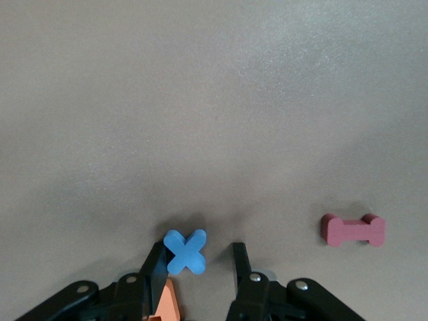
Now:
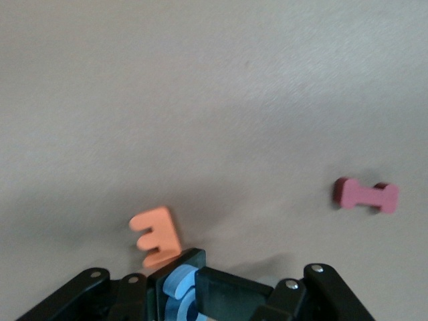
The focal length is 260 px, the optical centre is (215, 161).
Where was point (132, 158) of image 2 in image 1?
[124, 219]
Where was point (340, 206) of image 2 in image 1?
[327, 243]
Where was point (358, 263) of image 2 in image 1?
[352, 292]
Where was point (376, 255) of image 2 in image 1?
[370, 283]
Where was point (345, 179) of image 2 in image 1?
[330, 217]
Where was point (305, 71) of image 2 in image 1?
[279, 114]
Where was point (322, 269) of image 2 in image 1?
on the gripper
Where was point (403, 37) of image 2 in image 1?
[378, 65]
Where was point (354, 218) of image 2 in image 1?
[344, 251]
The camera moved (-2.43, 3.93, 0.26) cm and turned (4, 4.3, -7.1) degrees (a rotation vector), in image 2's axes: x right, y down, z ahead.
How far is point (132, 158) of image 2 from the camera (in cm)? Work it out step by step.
Same point in image 1: (124, 219)
Lens distortion: small
Without the rotation = (124, 219) rotated by (-4, -4.3, 7.1) degrees = (92, 227)
Shift in y = 227 − 158 = 69 px
Pixels from centre = 227 − 161 = 66 px
Depth = (focal length × move down − pixels from centre × move ahead) ÷ shift = (260 × 3.93 − 66 × 0.26) ÷ 69 = (1021.8 − 17.16) ÷ 69 = 1004.64 ÷ 69 = 14.6 cm
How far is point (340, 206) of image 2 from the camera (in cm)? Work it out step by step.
Same point in image 1: (327, 243)
Lens distortion: small
Without the rotation = (327, 243) rotated by (-4, -4.3, 7.1) degrees = (295, 273)
Shift in y = 273 − 206 = 67 px
Pixels from centre = 273 − 161 = 112 px
Depth = (focal length × move down − pixels from centre × move ahead) ÷ shift = (260 × 3.93 − 112 × 0.26) ÷ 67 = (1021.8 − 29.12) ÷ 67 = 992.68 ÷ 67 = 14.8 cm
